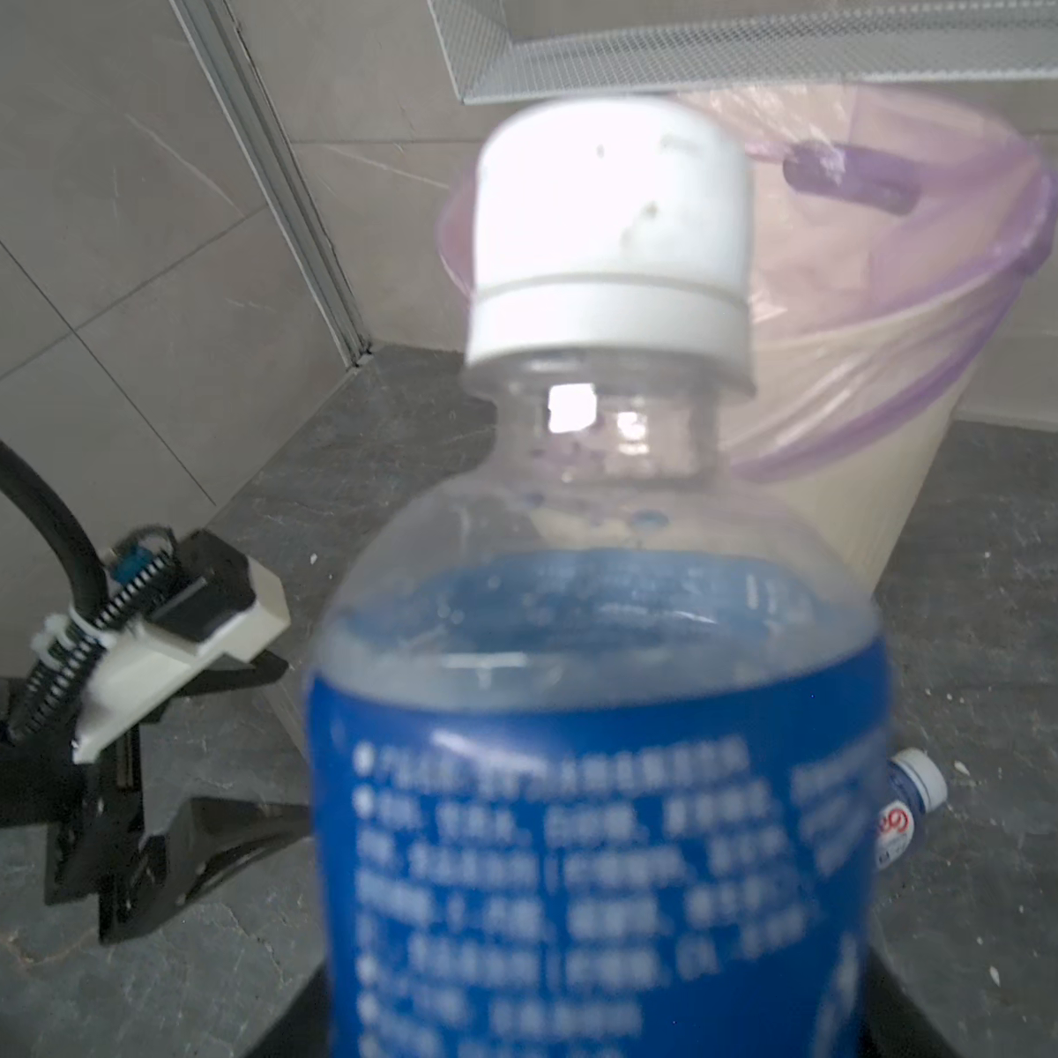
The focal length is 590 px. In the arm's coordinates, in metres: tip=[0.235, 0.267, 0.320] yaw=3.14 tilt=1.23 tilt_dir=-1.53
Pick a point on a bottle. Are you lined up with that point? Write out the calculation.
Bottle: at (913, 777)
Spot straight below the gripper: (674, 1050)
Gap right in the image ≈ 0.149 m
Gap up in the image ≈ 0.109 m
Image right, in the arm's axes = (cos(yaw), sin(yaw)) = (cos(3.14), sin(3.14)) = (-1.000, 0.002)
Image up, in the arm's axes = (-sin(yaw), cos(yaw)) = (-0.002, -1.000)
Move = gap right · image right + gap up · image up = 0.149 · (-1.000, 0.002) + 0.109 · (-0.002, -1.000) = (-0.149, -0.109) m
New position = tip + move = (0.235, 0.267) + (-0.149, -0.109) = (0.086, 0.158) m
Distance to move = √((-0.149)² + (-0.109)²) = 0.185 m
Lined up (within 0.02 m)? 0.185 ≥ 0.02, so no
